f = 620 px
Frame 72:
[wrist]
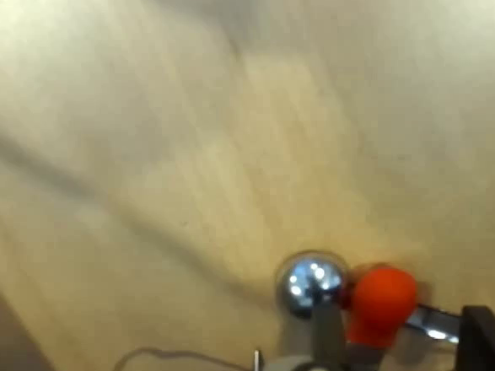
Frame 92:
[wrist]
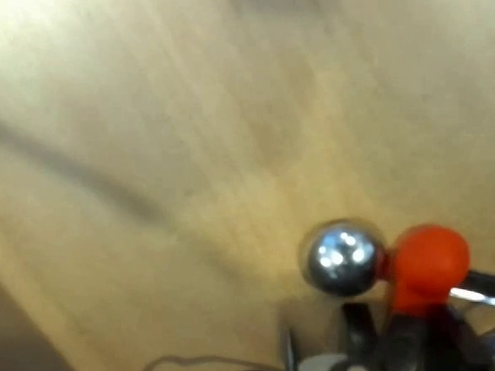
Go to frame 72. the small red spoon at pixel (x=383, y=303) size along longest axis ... 2.5 cm
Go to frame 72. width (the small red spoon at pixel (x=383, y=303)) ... 1.7 cm
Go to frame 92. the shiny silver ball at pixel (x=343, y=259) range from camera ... 16.2 cm
